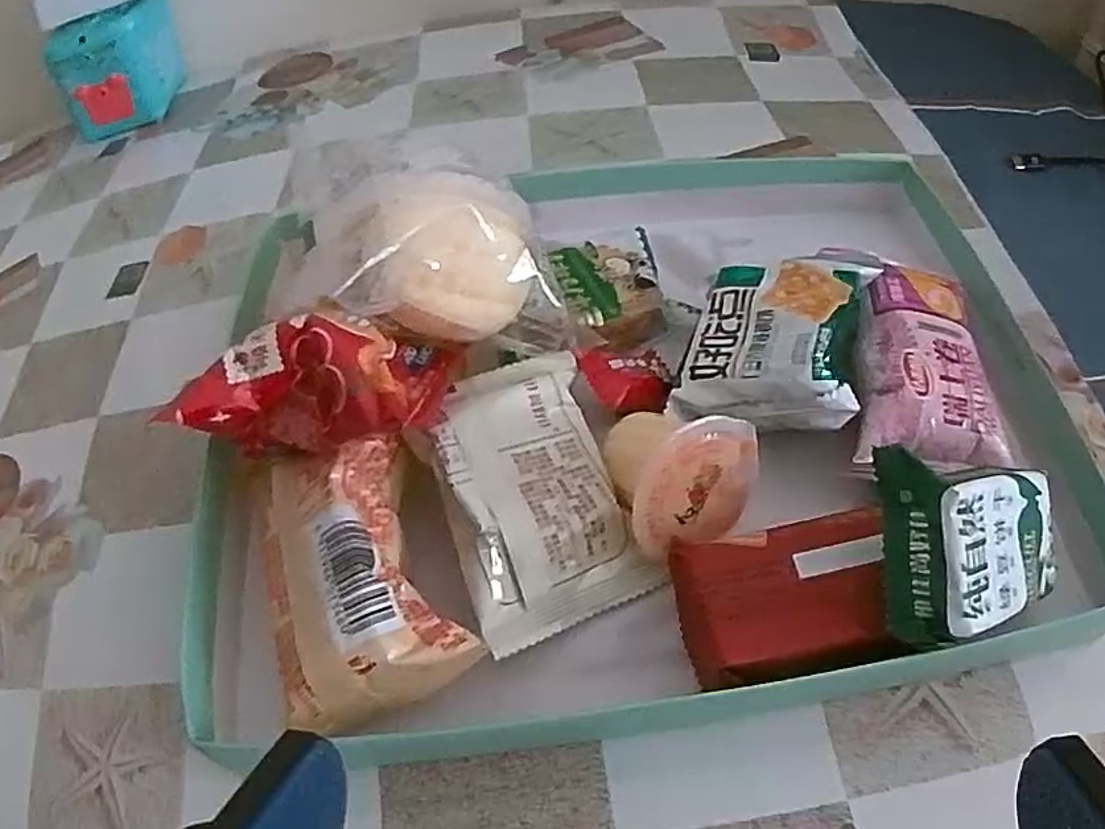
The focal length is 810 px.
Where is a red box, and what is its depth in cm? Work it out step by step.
Location: (779, 606)
Opposite edges: (771, 528), (800, 673)
Apparent size = sqrt((800 - 771)^2 + (673 - 528)^2) = 148 px
Actual size ≈ 4.3 cm
Depth = focal length * actual size / apparent size = 810 * 4.3 / 148 = 23.5 cm
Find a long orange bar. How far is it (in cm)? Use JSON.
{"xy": [350, 586], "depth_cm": 20.2}
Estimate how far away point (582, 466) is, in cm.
24.7
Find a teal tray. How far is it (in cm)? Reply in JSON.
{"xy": [660, 717], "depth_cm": 21.3}
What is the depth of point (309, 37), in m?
0.464
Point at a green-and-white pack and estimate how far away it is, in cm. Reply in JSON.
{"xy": [977, 560], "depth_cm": 20.0}
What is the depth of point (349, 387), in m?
0.197
